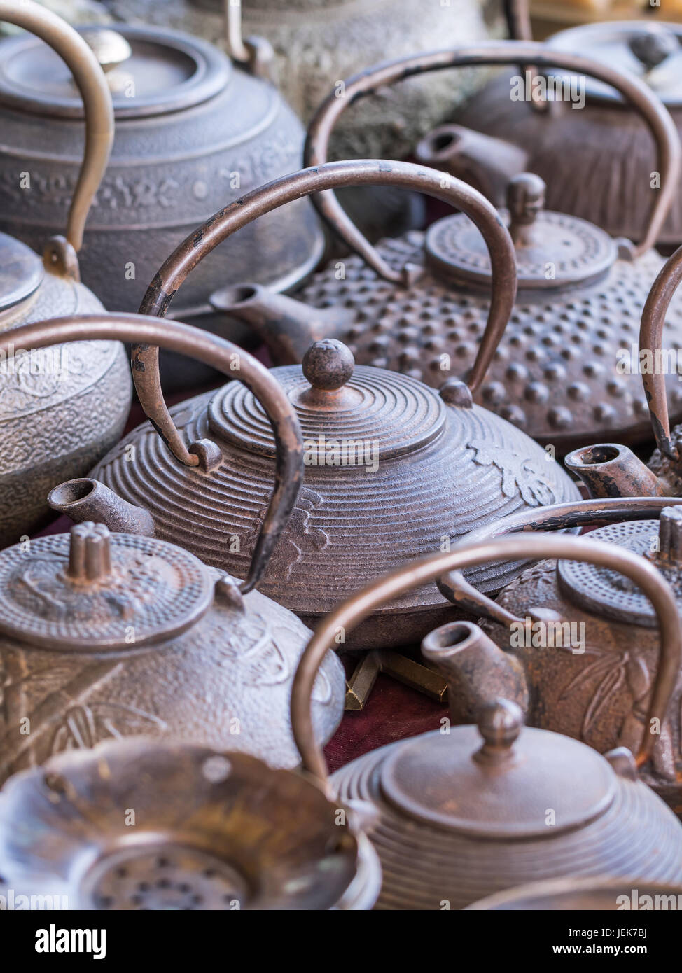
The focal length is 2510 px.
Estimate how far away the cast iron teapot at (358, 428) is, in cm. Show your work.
Endpoints: (148, 289), (578, 495)
True size ≈ 17.8 cm
Size in the image = √((578 − 148)² + (495 − 289)²) = 477 px
Depth = focal length × true size / size in the image = 2510 × 17.8 / 477 = 93.7 cm
